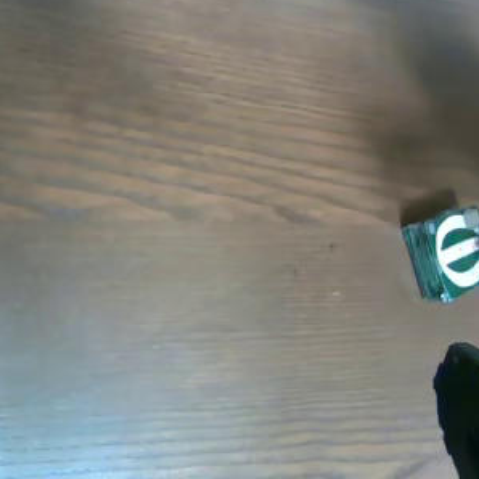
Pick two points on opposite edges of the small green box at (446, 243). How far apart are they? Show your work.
Actual span ~ 6.2 cm
Endpoints: (438, 216), (462, 293)
Apparent span = sqrt((462 - 438)**2 + (293 - 216)**2) = 81 px
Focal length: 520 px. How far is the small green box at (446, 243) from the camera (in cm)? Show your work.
Depth = focal length * actual span / apparent span = 520 * 6.2 / 81 = 39.8 cm
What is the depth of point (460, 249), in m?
0.408
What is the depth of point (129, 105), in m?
0.358
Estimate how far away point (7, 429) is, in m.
0.300
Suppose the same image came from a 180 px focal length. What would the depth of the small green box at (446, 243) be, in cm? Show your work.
Depth = focal length * actual span / apparent span = 180 * 6.2 / 81 = 13.8 cm
